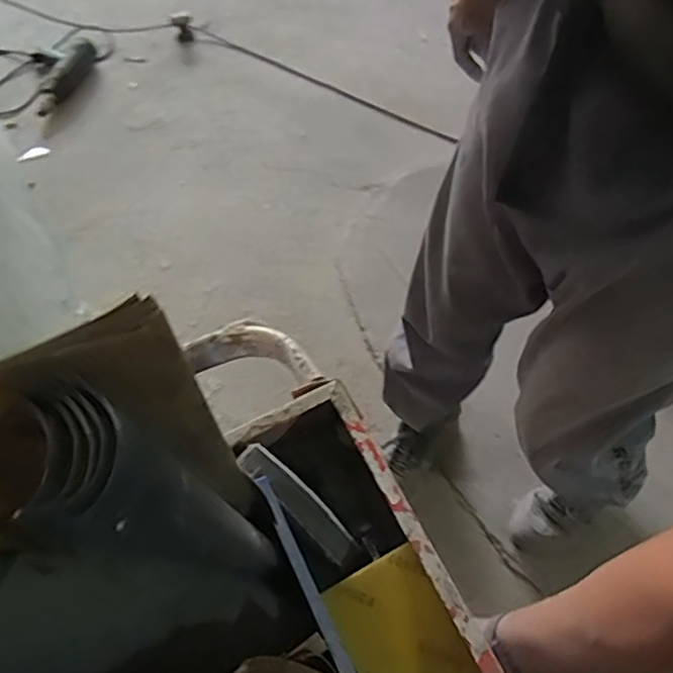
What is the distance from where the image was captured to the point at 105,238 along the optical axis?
4.506 ft

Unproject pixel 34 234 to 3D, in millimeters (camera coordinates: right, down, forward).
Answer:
(-691, -233, 1382)

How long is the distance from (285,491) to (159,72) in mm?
1610

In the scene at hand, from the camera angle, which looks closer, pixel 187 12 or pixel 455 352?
pixel 455 352

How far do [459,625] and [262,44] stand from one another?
1.74m

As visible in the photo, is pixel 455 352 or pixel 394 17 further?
pixel 394 17

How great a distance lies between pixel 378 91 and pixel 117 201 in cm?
72.3

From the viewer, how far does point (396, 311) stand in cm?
125.5

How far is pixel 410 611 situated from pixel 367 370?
86.8 centimetres

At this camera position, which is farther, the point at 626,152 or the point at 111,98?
the point at 111,98

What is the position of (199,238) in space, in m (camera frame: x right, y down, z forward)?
(-0.315, -0.224, 1.388)

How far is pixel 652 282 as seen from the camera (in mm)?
511

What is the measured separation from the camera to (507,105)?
55.2 centimetres

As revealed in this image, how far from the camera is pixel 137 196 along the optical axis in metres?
1.46

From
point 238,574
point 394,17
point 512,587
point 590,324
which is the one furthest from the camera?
point 394,17

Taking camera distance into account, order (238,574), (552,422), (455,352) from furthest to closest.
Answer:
(455,352)
(552,422)
(238,574)

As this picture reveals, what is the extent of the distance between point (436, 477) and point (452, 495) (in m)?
0.04

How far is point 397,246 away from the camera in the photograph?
52.13 inches

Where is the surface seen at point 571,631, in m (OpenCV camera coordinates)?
(0.153, 0.191, 0.392)

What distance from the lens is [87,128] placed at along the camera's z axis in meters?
1.55

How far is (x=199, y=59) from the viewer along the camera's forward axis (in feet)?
5.60

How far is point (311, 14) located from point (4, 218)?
1.04 meters

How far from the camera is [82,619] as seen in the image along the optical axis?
0.23m
